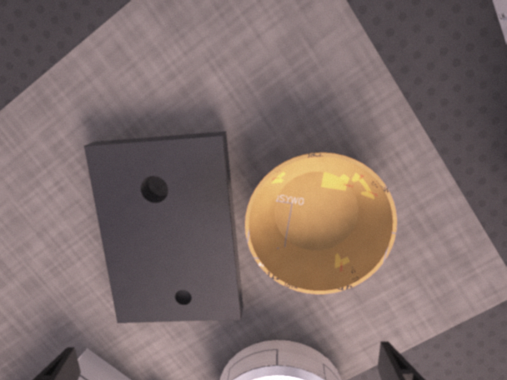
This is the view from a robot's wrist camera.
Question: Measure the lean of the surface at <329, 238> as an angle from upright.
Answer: Around 90°

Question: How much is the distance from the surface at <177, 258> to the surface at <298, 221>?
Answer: Around 0.076 m

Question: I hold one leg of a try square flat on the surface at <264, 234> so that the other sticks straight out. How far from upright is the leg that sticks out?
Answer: Around 56°

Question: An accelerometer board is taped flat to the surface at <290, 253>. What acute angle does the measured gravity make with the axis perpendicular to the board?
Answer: Around 50°

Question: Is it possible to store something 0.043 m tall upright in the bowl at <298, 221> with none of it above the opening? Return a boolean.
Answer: False

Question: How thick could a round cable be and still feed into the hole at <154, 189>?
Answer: Around 0.016 m

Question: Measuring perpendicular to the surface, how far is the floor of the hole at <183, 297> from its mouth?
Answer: Around 0.006 m

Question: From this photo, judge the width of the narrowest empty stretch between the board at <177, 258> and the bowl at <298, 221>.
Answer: Around 0.012 m

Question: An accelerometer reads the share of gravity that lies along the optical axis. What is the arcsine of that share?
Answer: Around 74°

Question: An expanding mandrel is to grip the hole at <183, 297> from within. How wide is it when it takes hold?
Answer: Around 0.011 m

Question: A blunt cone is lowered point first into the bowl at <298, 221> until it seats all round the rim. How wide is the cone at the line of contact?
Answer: Around 0.077 m

